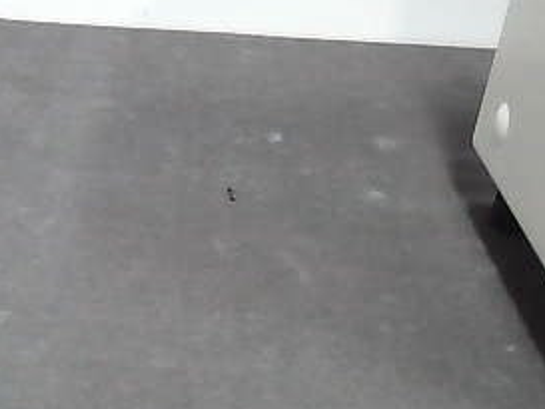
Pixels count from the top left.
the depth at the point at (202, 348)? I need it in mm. Around 355 millimetres
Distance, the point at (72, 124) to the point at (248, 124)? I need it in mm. Around 107 millimetres
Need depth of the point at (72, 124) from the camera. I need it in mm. Around 540 millimetres
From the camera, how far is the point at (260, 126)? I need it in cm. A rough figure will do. Around 57 centimetres
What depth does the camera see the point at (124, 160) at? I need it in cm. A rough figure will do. Around 50 centimetres
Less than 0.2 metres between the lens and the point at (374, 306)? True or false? False
